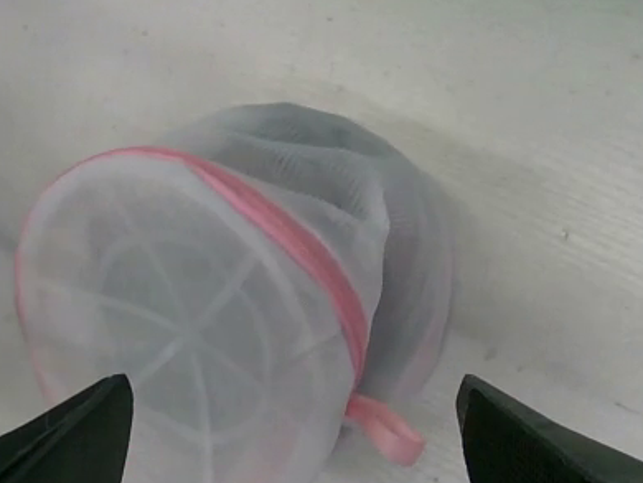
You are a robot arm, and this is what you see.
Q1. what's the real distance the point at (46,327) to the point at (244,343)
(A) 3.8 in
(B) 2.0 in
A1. A

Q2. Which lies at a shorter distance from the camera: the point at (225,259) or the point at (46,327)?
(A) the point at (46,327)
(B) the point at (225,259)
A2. B

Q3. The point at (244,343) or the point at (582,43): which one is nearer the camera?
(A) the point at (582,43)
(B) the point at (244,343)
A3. B

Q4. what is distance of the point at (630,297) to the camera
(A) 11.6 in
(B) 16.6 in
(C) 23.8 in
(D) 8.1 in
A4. A

